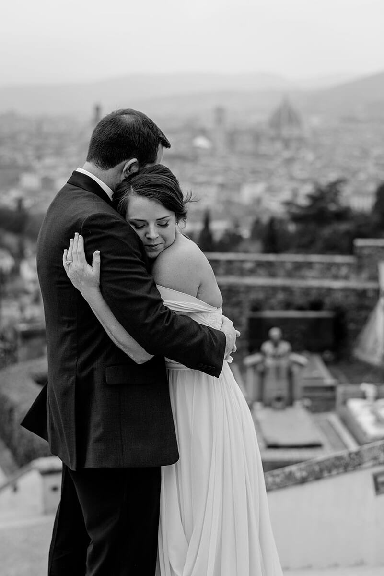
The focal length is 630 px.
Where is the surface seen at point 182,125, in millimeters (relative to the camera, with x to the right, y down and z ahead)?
(-1111, -18863, 73250)

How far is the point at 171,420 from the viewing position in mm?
1992

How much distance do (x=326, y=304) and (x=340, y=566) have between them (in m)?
11.4

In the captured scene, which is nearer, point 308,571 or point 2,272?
point 308,571

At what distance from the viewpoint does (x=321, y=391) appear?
37.0 ft

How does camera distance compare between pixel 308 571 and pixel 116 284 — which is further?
pixel 308 571

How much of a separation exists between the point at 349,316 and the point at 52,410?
1328 centimetres

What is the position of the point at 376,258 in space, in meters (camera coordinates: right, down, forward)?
(4.25, -0.67, 14.60)

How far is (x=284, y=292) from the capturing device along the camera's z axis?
48.7 ft

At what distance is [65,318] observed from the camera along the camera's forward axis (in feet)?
6.40

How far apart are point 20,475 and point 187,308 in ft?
20.4

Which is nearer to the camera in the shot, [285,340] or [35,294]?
[285,340]

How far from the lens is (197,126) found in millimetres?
75375

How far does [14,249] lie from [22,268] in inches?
355

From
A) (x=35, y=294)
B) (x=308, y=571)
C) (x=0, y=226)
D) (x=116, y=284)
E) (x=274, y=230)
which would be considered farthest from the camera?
(x=0, y=226)

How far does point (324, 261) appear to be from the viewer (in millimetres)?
15023

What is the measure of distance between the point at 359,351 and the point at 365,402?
5.37 metres

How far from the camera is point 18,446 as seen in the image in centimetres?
981

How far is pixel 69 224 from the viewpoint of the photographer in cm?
188

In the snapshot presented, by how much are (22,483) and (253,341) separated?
314 inches

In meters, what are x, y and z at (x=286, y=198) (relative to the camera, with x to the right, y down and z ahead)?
(5.92, -5.54, 39.41)

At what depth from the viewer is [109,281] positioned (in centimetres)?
182

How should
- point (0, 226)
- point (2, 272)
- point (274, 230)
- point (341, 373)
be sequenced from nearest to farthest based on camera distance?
point (341, 373)
point (274, 230)
point (2, 272)
point (0, 226)
